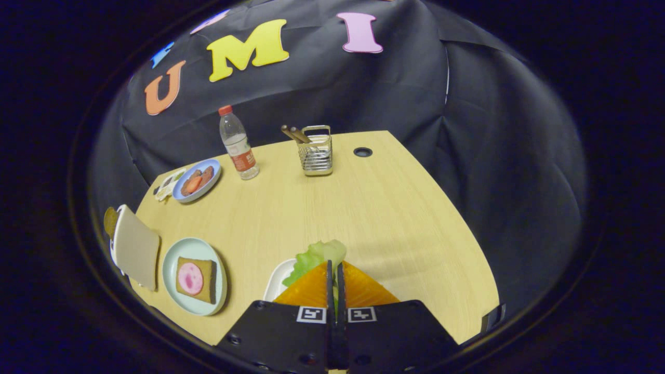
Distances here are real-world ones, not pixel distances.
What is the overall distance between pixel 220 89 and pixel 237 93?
0.101 meters

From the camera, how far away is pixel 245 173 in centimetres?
40.5

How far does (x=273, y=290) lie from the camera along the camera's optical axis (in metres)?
0.196

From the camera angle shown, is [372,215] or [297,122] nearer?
[372,215]

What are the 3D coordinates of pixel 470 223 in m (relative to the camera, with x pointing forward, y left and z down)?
(0.575, -0.616, 0.175)

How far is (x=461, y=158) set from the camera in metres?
0.593

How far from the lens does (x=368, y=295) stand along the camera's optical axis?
0.084 meters

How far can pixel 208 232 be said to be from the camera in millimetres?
281

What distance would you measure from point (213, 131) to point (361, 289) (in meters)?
0.846

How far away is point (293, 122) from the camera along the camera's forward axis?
646mm

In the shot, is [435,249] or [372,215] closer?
[435,249]

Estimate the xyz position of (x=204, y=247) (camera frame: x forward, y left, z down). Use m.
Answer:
(0.231, 0.262, 0.129)

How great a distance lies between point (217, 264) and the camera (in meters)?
0.213

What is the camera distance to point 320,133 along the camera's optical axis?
0.715m

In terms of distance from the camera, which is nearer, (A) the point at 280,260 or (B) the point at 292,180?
(A) the point at 280,260

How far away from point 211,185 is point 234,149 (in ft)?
0.529

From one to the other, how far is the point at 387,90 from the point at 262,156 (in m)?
0.614

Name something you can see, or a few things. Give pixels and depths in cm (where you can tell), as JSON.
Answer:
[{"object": "wooden table", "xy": [374, 208], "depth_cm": 32.8}, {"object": "light green plate", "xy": [171, 267]}, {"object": "leafy greens", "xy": [314, 255]}, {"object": "brown bread slice", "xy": [208, 280]}, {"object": "white toaster", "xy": [136, 250]}, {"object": "water bottle", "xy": [238, 146]}]
